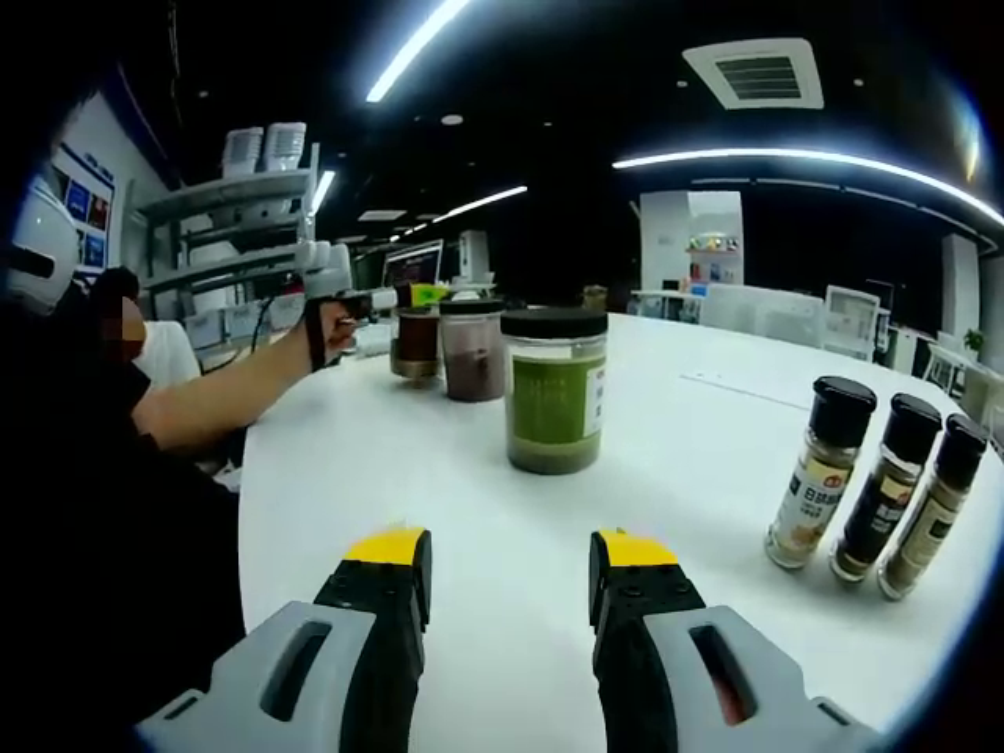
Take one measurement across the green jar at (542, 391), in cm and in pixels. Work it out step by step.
Physical span ≈ 7.1 cm
Endpoints: (507, 391), (603, 391)
Apparent span = 603 - 507 = 96 px
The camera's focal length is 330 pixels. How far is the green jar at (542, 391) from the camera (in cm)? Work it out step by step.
Distance from the camera = focal length * physical span / apparent span = 330 * 7.1 / 96 = 24.4 cm
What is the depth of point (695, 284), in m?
3.223
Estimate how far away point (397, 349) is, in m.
0.452
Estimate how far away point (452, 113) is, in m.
2.441
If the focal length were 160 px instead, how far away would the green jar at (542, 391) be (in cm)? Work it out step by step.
Distance from the camera = focal length * physical span / apparent span = 160 * 7.1 / 96 = 11.8 cm
